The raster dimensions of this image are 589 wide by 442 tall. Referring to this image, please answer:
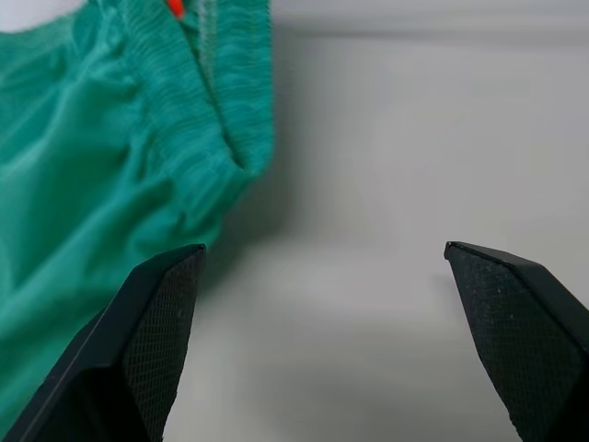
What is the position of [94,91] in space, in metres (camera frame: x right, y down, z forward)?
(-0.074, -0.050, 0.136)

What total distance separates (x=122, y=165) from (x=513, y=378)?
0.131 meters

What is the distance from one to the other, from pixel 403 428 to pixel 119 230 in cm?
10.0

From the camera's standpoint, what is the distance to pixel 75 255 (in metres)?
0.113

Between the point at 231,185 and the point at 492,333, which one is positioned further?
the point at 231,185

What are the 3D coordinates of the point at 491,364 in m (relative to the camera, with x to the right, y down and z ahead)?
(0.045, 0.031, 0.080)

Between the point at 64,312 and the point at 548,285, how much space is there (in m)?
0.125

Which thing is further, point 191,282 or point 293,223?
point 293,223

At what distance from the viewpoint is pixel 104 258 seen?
0.371ft

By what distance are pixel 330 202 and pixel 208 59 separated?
6.7 centimetres

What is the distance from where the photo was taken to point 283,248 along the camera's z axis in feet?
0.400

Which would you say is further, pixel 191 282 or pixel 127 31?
pixel 127 31

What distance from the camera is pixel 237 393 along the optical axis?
0.072 m

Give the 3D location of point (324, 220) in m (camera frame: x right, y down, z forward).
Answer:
(0.012, -0.001, 0.126)

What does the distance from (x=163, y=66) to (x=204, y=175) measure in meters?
0.045

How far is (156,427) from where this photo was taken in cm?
6.7

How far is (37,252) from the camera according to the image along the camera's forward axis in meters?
0.116

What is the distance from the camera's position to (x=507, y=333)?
7.5cm

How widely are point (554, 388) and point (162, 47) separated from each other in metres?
0.145

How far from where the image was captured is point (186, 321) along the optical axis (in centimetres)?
8.5

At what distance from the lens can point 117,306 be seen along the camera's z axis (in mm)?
66
